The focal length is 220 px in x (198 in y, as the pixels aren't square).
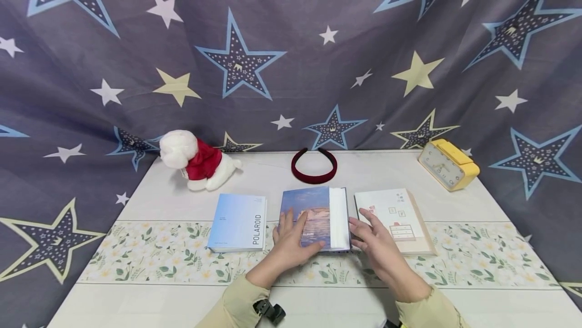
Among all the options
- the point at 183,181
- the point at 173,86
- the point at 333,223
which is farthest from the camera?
the point at 183,181

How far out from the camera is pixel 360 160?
69.3cm

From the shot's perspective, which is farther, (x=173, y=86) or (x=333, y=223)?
(x=173, y=86)

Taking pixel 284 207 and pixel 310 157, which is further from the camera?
pixel 310 157

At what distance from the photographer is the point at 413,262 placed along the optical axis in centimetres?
47.8

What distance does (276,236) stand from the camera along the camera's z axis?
498 millimetres

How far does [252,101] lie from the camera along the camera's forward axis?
1.794ft

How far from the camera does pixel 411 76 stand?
1.793ft

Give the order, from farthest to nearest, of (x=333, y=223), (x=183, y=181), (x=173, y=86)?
1. (x=183, y=181)
2. (x=173, y=86)
3. (x=333, y=223)

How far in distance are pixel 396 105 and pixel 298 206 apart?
0.398 meters

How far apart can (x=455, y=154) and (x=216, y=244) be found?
24.90 inches

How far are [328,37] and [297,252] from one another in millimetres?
456

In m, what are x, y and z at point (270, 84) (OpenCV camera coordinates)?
(-0.058, -0.203, 0.503)

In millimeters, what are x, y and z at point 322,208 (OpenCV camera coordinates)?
(63, 117, 525)

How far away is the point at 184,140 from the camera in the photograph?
542mm

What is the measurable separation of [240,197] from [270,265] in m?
0.232

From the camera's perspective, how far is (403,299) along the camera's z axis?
13.65 inches

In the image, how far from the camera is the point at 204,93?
22.10 inches

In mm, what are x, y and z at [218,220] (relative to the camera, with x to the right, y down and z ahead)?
(-185, 148, 520)

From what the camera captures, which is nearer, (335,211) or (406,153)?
(335,211)

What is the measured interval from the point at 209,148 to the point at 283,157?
233mm

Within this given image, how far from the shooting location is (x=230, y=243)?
487 millimetres

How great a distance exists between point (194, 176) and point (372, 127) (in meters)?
0.533
